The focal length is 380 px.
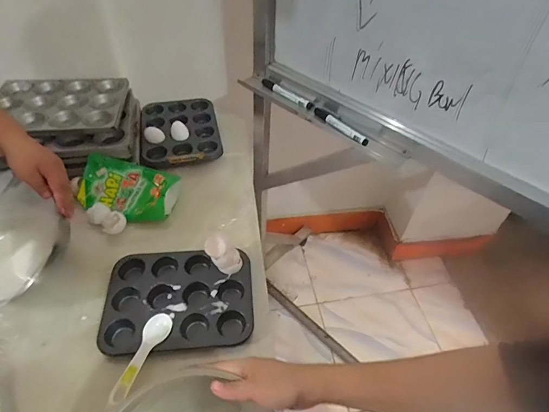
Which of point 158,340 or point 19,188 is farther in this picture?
point 19,188

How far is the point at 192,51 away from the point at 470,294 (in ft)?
4.892

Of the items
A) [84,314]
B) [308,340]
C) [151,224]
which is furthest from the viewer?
[308,340]

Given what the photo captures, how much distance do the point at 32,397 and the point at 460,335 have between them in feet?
4.443

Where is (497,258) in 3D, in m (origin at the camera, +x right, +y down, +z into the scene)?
(0.950, 0.225, 1.600)

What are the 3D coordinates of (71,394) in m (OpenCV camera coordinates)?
(-0.314, 0.292, 0.580)

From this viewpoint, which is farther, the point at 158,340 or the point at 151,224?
the point at 151,224

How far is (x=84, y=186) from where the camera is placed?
2.637 ft

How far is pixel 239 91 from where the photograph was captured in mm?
1048

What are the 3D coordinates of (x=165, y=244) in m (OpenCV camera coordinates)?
(-0.219, 0.077, 0.757)

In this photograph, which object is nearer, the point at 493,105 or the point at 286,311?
the point at 493,105

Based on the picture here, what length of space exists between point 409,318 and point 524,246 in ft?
1.952

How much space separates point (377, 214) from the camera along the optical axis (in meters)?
1.581

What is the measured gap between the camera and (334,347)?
1.278m

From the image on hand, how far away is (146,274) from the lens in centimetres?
68.2

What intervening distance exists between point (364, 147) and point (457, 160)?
163 mm

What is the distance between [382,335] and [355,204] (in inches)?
19.74

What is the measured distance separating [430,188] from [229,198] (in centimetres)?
81.9

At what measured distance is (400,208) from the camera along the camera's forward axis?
56.46 inches

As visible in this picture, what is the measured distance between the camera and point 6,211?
0.689 metres

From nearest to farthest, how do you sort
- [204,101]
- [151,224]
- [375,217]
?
[151,224], [204,101], [375,217]

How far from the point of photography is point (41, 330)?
2.066 ft

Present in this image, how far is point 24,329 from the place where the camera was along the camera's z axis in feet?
2.060
